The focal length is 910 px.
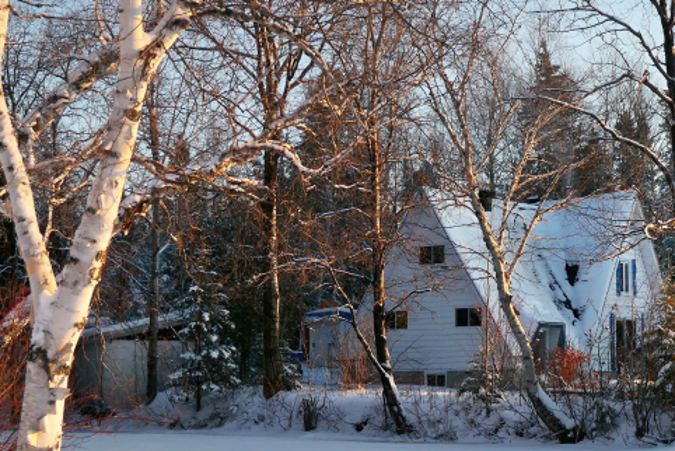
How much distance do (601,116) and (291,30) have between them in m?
13.1

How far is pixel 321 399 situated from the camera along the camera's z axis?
70.9 ft

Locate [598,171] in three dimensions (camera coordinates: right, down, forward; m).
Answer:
(5.57, -1.13, 19.53)

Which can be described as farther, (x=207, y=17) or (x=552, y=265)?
(x=552, y=265)

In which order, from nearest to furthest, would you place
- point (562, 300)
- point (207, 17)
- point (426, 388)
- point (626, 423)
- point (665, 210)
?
1. point (207, 17)
2. point (626, 423)
3. point (426, 388)
4. point (665, 210)
5. point (562, 300)

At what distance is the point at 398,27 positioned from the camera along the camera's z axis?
658cm

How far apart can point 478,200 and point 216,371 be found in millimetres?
13252

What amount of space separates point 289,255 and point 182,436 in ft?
23.6

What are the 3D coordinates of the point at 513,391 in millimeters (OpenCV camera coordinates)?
(3961, 3738, 20154)

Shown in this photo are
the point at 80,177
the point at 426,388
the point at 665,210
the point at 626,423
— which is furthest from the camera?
the point at 665,210

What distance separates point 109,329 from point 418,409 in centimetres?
951

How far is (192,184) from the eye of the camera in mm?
5838

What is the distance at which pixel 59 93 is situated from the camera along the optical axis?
19.4 ft

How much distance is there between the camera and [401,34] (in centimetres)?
649

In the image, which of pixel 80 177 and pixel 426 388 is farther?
pixel 426 388

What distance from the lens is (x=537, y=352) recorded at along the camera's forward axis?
30540 millimetres

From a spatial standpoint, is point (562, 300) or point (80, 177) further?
point (562, 300)

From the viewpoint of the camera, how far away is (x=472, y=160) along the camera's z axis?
55.7 ft

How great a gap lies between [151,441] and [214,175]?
15516 mm

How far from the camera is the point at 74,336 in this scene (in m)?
4.33

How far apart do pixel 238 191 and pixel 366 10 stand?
4.93 feet

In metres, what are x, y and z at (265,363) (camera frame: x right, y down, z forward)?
(-1.85, 3.54, 23.06)

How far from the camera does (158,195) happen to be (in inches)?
223
